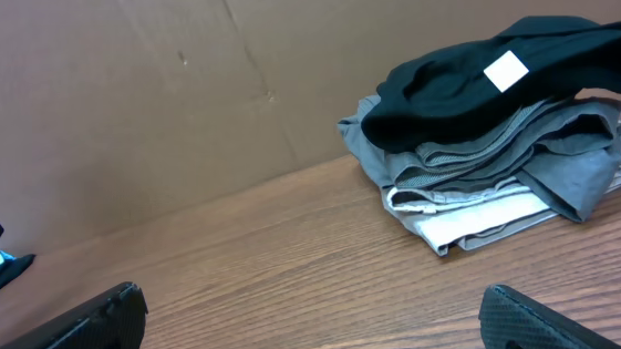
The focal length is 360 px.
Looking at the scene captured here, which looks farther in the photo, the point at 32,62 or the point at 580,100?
the point at 32,62

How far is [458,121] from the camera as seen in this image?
0.32 m

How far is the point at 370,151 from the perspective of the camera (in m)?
0.42

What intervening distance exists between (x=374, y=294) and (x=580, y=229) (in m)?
0.19

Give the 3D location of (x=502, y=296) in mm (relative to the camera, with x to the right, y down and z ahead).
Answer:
(46, 29, 85)

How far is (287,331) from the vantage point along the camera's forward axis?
337 mm

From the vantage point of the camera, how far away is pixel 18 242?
0.76 meters

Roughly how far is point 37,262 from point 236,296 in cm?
59.1

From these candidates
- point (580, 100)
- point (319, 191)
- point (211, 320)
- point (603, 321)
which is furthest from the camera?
point (319, 191)

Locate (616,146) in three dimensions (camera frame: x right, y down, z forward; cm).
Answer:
(25.5, -2.3, 29.5)

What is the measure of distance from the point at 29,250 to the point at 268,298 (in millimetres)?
675

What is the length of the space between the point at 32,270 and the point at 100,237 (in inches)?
5.43

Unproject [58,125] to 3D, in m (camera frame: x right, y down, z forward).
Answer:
(-0.441, -0.085, 0.624)

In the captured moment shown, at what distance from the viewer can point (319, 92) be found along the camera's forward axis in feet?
1.95

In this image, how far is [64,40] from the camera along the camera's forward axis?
55.6 cm

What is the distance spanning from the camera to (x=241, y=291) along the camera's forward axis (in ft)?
1.35

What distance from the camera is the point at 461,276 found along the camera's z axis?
31.7 cm

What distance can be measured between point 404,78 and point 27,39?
582 millimetres

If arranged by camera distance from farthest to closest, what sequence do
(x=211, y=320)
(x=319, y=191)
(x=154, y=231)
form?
(x=154, y=231) > (x=319, y=191) > (x=211, y=320)

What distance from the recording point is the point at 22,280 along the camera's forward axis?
68.3 cm

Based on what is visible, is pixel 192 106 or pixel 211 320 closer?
pixel 211 320

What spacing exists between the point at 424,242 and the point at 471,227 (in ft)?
0.18

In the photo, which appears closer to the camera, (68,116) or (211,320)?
(211,320)
